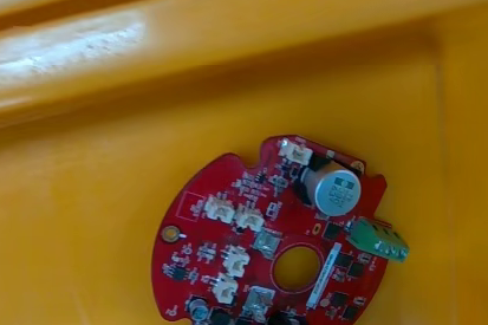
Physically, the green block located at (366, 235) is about 20 mm in length.
